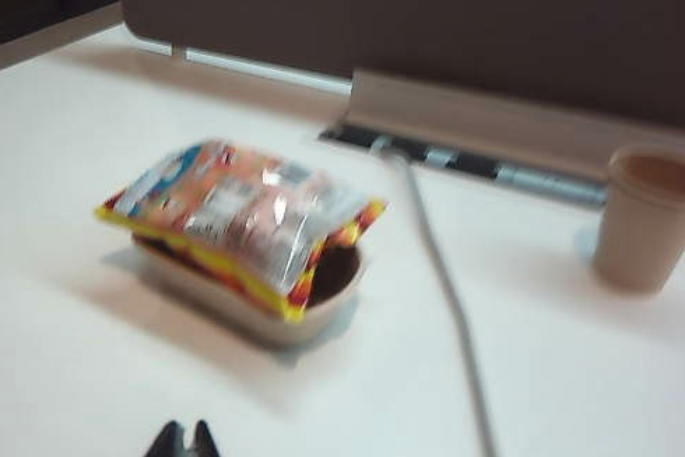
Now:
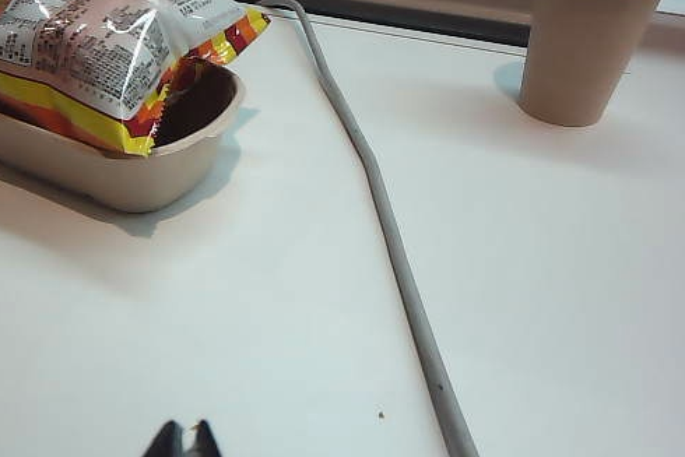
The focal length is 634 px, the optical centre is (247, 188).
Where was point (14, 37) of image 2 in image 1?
[211, 226]
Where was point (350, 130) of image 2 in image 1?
[446, 286]
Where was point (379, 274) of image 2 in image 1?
[464, 420]
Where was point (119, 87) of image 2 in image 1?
[282, 271]
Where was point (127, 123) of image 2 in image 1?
[287, 297]
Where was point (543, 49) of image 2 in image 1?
[610, 234]
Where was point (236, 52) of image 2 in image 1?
[361, 231]
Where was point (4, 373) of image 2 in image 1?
out of view
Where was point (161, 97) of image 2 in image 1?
[309, 275]
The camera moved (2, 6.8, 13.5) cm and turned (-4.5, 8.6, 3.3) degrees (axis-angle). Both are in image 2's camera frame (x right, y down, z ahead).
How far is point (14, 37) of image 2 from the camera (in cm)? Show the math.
In image 1: (211, 226)
Lens distortion: small
Without the rotation = (211, 226) rotated by (4.5, -8.6, -3.3) degrees = (115, 181)
Shift in y = 181 − 37 = 144 px
Pixels from centre = 181 − 188 = -7 px
Depth = (focal length × move down − pixels from centre × move ahead) ÷ shift = (634 × 6.8 − (-7) × 13.5) ÷ 144 = (4311.2 − (-94.5)) ÷ 144 = 4405.7 ÷ 144 = 30.6 cm
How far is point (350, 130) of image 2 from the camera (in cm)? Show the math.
In image 1: (446, 286)
Lens distortion: small
Without the rotation = (446, 286) rotated by (4.5, -8.6, -3.3) degrees = (348, 225)
Shift in y = 225 − 130 = 95 px
Pixels from centre = 225 − 188 = 37 px
Depth = (focal length × move down − pixels from centre × move ahead) ÷ shift = (634 × 6.8 − 37 × 13.5) ÷ 95 = (4311.2 − 499.5) ÷ 95 = 3811.7 ÷ 95 = 40.1 cm
